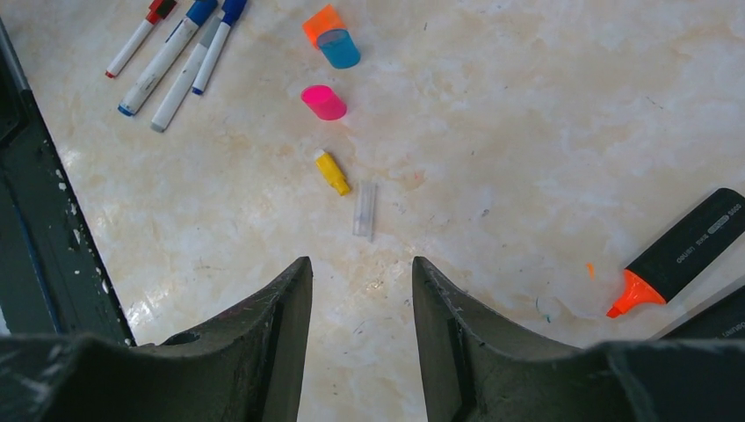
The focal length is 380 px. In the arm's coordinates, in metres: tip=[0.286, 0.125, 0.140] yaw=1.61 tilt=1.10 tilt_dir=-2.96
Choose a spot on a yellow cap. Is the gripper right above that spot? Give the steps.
Yellow cap: pixel (332, 173)
Where the gripper would land: (414, 278)
Gap right in the image ≈ -0.059 m
Gap up in the image ≈ 0.078 m
Image right, in the arm's axes = (cos(yaw), sin(yaw)) = (cos(1.61), sin(1.61)) = (-0.039, 0.999)
Image up, in the arm's axes = (-sin(yaw), cos(yaw)) = (-0.999, -0.039)
Move = gap right * image right + gap up * image up = -0.059 * (-0.039, 0.999) + 0.078 * (-0.999, -0.039) = (-0.076, -0.062) m
New position = tip + move = (0.286, 0.125) + (-0.076, -0.062) = (0.210, 0.063) m
Distance to move = sqrt((-0.076)^2 + (-0.062)^2) = 0.098 m
Lined up (within 0.02 m)? 0.098 >= 0.02, so no
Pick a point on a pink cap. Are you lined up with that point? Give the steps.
Pink cap: pixel (319, 97)
Where the gripper would land: (414, 278)
Gap right in the image ≈ -0.063 m
Gap up in the image ≈ 0.133 m
Image right, in the arm's axes = (cos(yaw), sin(yaw)) = (cos(1.61), sin(1.61)) = (-0.039, 0.999)
Image up, in the arm's axes = (-sin(yaw), cos(yaw)) = (-0.999, -0.039)
Move = gap right * image right + gap up * image up = -0.063 * (-0.039, 0.999) + 0.133 * (-0.999, -0.039) = (-0.130, -0.068) m
New position = tip + move = (0.286, 0.125) + (-0.130, -0.068) = (0.156, 0.057) m
Distance to move = sqrt((-0.130)^2 + (-0.068)^2) = 0.147 m
Lined up (within 0.02 m)? 0.147 >= 0.02, so no
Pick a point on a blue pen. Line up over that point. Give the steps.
Blue pen: pixel (203, 76)
Where the gripper would land: (414, 278)
Gap right in the image ≈ -0.191 m
Gap up in the image ≈ 0.185 m
Image right, in the arm's axes = (cos(yaw), sin(yaw)) = (cos(1.61), sin(1.61)) = (-0.039, 0.999)
Image up, in the arm's axes = (-sin(yaw), cos(yaw)) = (-0.999, -0.039)
Move = gap right * image right + gap up * image up = -0.191 * (-0.039, 0.999) + 0.185 * (-0.999, -0.039) = (-0.177, -0.198) m
New position = tip + move = (0.286, 0.125) + (-0.177, -0.198) = (0.109, -0.073) m
Distance to move = sqrt((-0.177)^2 + (-0.198)^2) = 0.266 m
Lined up already (within 0.02 m)? 0.266 >= 0.02, so no
